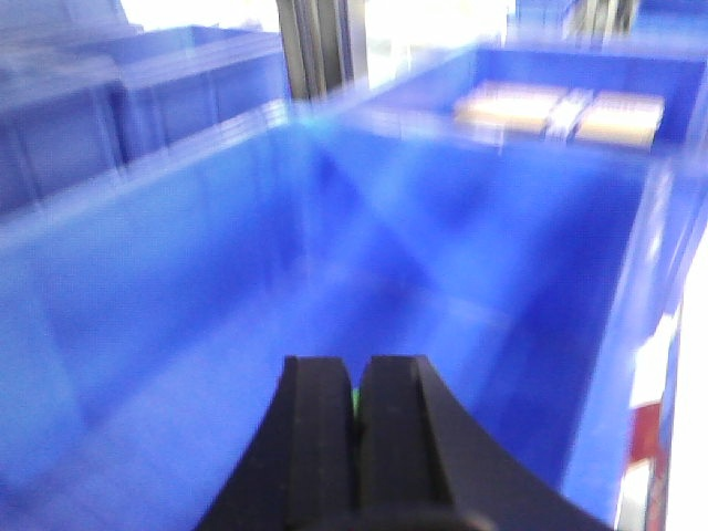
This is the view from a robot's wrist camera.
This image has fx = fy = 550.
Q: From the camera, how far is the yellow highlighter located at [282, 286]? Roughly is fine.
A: Yellow highlighter not found.
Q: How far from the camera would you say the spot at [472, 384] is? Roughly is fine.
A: Roughly 16 inches.
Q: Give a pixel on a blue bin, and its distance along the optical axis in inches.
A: [222, 278], 18 inches
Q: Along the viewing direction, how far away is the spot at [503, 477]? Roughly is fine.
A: Roughly 3 inches.
